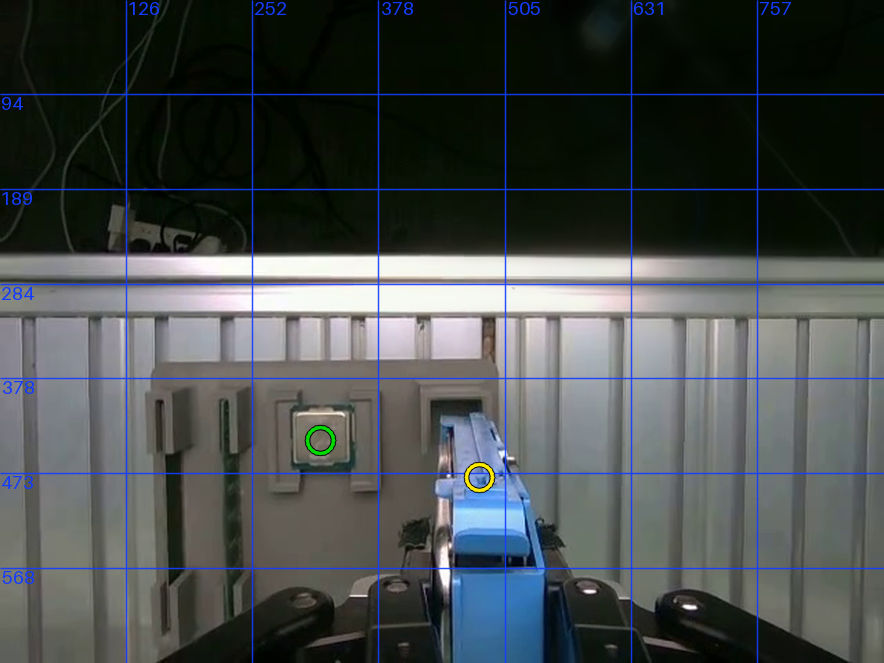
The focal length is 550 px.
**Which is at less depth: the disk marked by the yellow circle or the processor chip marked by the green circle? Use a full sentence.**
From the camera's viewpoint, the closer of the disk marked by the yellow circle and the processor chip marked by the green circle is the disk.

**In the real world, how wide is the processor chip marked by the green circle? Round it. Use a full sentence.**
To fit around the processor chip marked by the green circle, the fingers should spread 4 cm.

